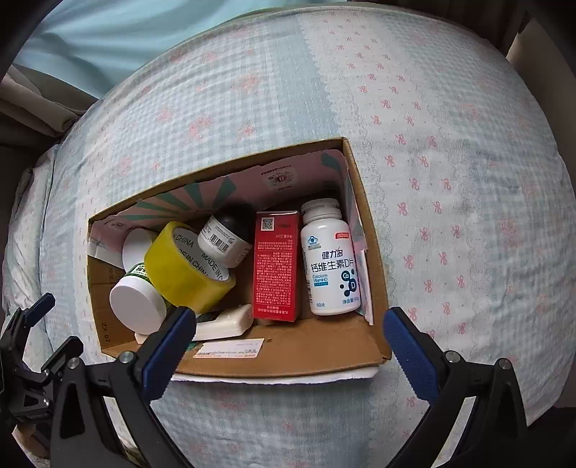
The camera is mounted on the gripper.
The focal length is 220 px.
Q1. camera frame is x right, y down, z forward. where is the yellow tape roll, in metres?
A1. -0.091, 0.026, 0.170

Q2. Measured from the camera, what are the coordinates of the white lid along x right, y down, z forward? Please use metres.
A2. -0.147, 0.058, 0.174

